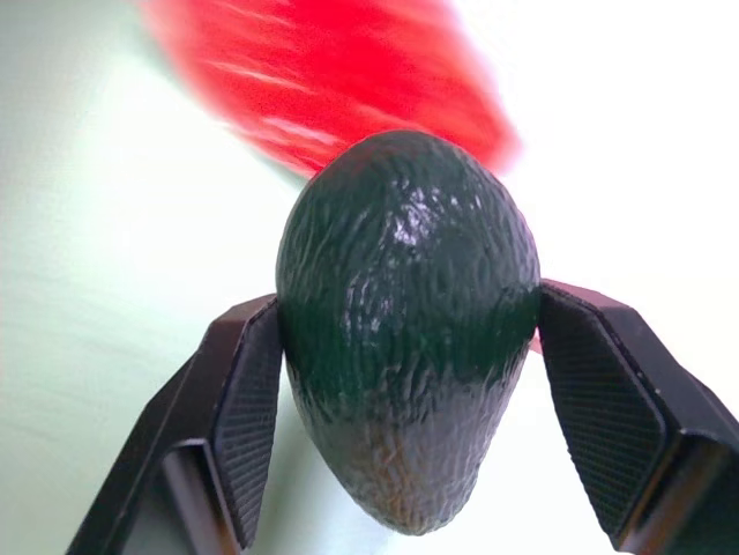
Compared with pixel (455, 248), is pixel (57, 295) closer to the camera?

Nope

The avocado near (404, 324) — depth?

0.070 m

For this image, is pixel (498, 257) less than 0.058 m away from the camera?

Nope

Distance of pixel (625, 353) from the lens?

0.068 m

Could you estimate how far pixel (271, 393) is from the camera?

0.083 m

